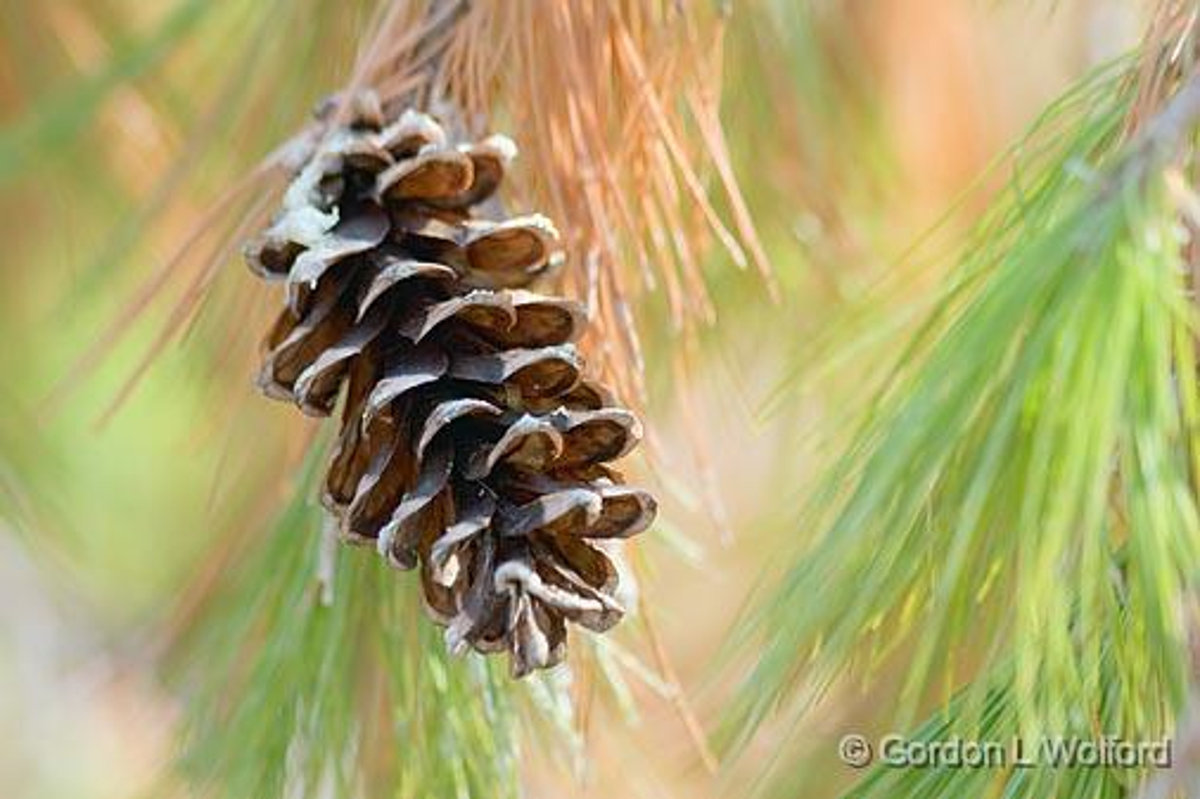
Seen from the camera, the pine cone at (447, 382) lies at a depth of 56 centimetres.
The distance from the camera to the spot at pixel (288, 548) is 62 centimetres.
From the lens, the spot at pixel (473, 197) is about 59 centimetres away.
